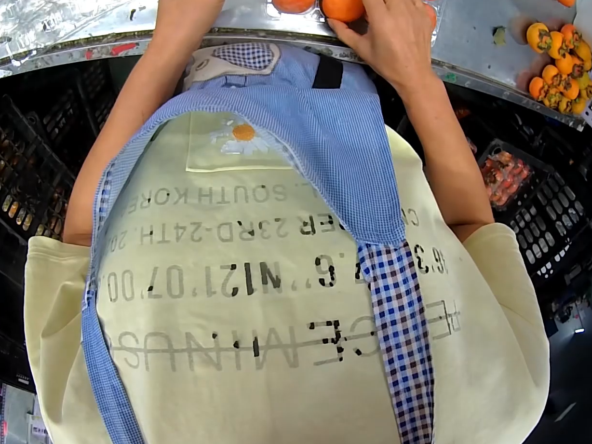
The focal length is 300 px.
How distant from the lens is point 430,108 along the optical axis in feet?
0.883

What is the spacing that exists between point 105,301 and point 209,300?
59 millimetres

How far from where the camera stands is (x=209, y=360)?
11.8 cm

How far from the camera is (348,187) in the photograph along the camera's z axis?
0.502 ft

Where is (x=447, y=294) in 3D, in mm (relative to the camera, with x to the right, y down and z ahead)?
(82, 41, 143)

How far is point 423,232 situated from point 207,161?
12.7 centimetres

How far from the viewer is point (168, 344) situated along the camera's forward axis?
11.7 cm

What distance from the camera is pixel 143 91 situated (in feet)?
0.634

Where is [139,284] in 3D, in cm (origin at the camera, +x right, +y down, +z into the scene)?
(-7.3, 3.1, 12.4)

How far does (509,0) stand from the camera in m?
0.273

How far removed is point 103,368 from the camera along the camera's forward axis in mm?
117

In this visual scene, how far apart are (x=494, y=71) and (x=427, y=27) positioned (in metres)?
0.239

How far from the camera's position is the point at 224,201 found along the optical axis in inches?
5.88

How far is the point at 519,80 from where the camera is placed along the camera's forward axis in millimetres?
396

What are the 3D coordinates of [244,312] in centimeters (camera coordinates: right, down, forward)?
(-2.2, 4.0, 12.6)
